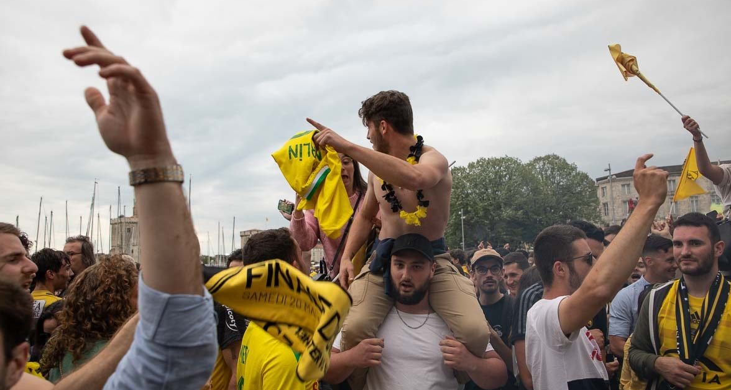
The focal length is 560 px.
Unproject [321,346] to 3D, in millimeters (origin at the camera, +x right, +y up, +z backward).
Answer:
(-156, -532, -1981)

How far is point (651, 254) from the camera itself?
5.77 m

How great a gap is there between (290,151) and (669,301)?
3167 millimetres

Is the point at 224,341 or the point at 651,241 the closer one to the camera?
the point at 224,341

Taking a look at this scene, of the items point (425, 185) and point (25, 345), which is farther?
point (425, 185)

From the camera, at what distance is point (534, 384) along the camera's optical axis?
12.2 ft

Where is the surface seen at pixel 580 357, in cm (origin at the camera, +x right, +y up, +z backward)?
(140, -106, -365)

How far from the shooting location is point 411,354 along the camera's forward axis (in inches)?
157

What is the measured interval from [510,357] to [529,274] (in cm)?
128

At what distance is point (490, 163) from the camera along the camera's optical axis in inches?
2608

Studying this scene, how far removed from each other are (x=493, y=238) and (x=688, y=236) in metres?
58.2

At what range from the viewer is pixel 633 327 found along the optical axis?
544 cm

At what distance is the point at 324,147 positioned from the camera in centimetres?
418

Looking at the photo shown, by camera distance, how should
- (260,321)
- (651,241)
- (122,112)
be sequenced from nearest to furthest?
(122,112) < (260,321) < (651,241)

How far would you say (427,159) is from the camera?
389cm

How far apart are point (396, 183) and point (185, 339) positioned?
2119 millimetres

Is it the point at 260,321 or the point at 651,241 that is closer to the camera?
the point at 260,321

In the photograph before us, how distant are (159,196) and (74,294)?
8.00 ft

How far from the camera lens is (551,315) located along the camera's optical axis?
357 centimetres

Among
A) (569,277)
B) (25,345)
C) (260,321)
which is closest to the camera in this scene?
(25,345)

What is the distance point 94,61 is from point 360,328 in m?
2.96

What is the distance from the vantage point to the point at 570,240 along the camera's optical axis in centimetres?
420

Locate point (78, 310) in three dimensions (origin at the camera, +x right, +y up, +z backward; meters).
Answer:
(-1.74, -0.70, -3.41)
